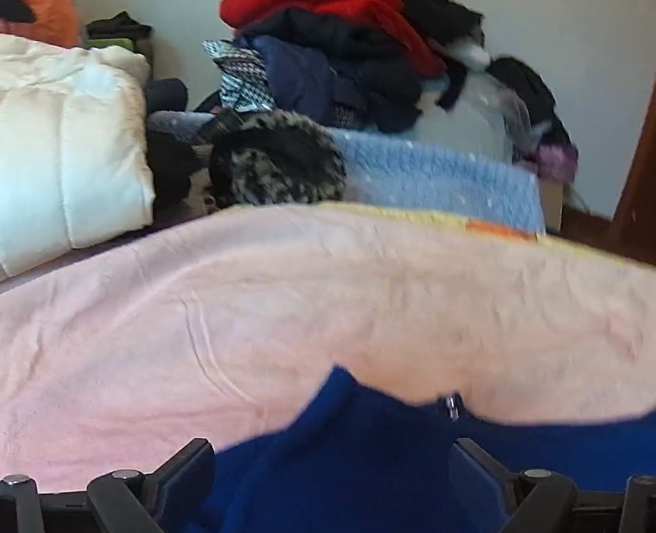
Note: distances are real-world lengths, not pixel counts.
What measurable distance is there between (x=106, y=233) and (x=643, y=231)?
7.003 ft

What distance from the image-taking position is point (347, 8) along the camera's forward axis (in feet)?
4.553

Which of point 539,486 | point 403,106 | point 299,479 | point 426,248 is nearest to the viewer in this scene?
point 539,486

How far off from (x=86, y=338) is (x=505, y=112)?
5.235ft

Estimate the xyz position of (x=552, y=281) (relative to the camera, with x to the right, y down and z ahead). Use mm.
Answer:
(195, 9, 416)

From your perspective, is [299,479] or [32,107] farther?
[32,107]

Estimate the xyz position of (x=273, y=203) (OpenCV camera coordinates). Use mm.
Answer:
(-49, -57, 462)

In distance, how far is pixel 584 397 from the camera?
280 mm

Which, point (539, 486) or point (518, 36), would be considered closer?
point (539, 486)

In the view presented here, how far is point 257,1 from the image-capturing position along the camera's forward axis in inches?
60.68

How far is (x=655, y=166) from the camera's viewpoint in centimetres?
175.0

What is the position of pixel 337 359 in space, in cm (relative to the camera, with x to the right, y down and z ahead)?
(0.6, 5.5, 29.9)

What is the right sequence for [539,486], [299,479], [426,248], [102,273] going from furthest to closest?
[426,248]
[102,273]
[299,479]
[539,486]

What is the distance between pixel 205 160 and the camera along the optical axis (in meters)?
0.498

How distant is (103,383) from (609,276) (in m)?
0.438

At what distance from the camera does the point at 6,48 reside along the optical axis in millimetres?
419

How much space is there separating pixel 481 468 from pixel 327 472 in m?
0.111

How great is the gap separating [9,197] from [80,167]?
56 millimetres

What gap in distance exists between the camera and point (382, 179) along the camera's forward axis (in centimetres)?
65.0

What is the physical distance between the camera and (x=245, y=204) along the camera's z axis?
46.5 centimetres

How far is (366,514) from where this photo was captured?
0.189 m

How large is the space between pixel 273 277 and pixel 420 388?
13.9 cm

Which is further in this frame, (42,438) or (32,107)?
(32,107)
